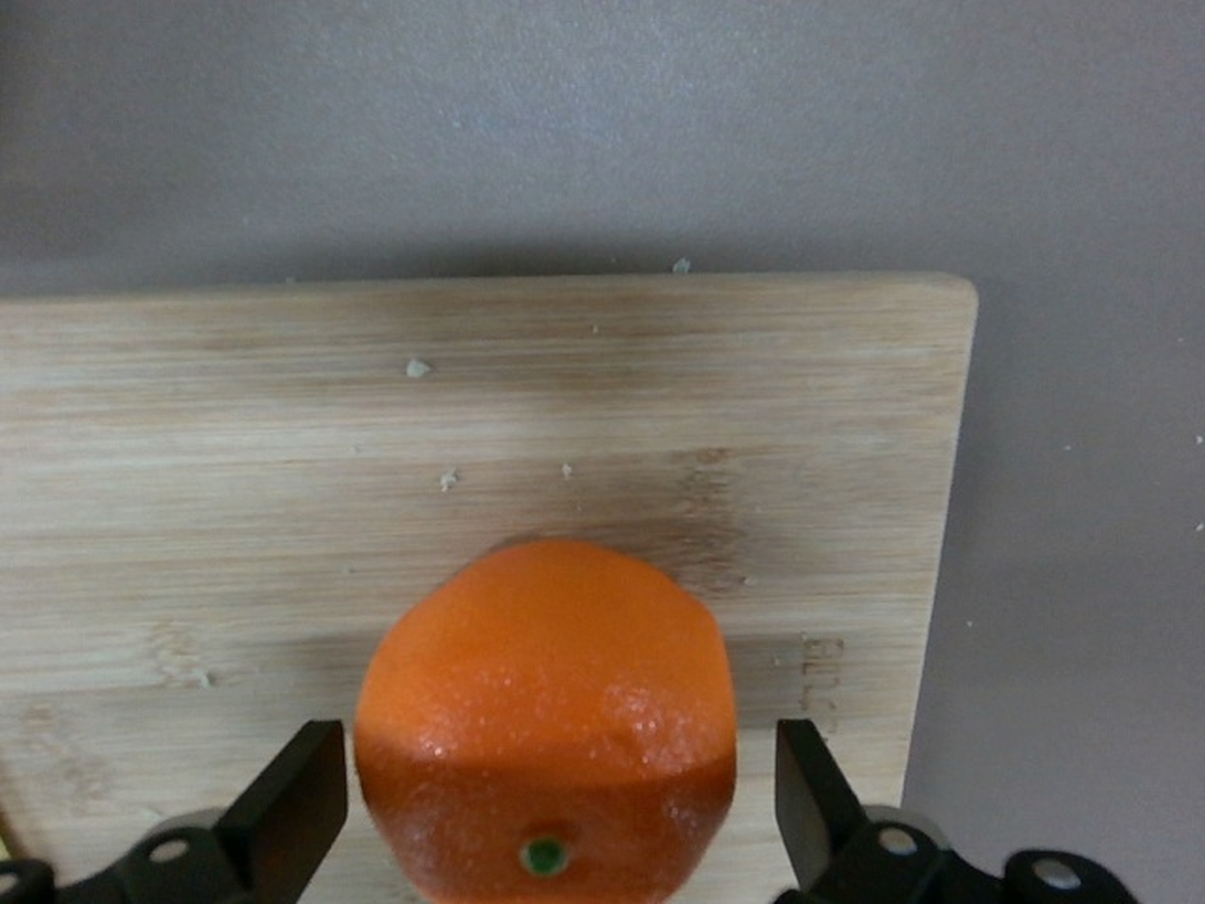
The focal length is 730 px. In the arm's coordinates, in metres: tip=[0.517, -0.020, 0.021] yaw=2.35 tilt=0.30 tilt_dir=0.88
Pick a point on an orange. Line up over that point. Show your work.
Orange: pixel (546, 716)
Spot straight below the gripper: (565, 661)
Gap right in the picture ≈ 0.000 m
Gap up in the picture ≈ 0.038 m, ignoring height (the point only appears below the landing spot because of the viewpoint)
Picture right, in the arm's axes = (cos(yaw), sin(yaw)) = (cos(2.35), sin(2.35)) = (-0.703, 0.711)
Picture up, in the arm's axes = (-sin(yaw), cos(yaw)) = (-0.711, -0.703)
Move = gap right × picture right + gap up × picture up = 0.000 × (-0.703, 0.711) + 0.038 × (-0.711, -0.703) = (-0.027, -0.027) m
Target = tip + move = (0.517, -0.020) + (-0.027, -0.027) = (0.490, -0.047) m
Distance to move = √((-0.027)² + (-0.027)²) = 0.038 m
Lined up to begin with (within 0.02 m)? 0.038 ≥ 0.02, so no
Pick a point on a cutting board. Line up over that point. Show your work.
Cutting board: pixel (245, 475)
Spot straight below the gripper: (565, 661)
Gap right in the picture ≈ -0.065 m
Gap up in the picture ≈ 0.060 m
Picture right, in the arm's axes = (cos(yaw), sin(yaw)) = (cos(2.35), sin(2.35)) = (-0.703, 0.711)
Picture up, in the arm's axes = (-sin(yaw), cos(yaw)) = (-0.711, -0.703)
Move = gap right × picture right + gap up × picture up = -0.065 × (-0.703, 0.711) + 0.060 × (-0.711, -0.703) = (0.003, -0.088) m
Target = tip + move = (0.517, -0.020) + (0.003, -0.088) = (0.520, -0.108) m
Distance to move = √(0.003² + (-0.088)²) = 0.088 m
Lined up to begin with (within 0.02 m)? 0.088 ≥ 0.02, so no
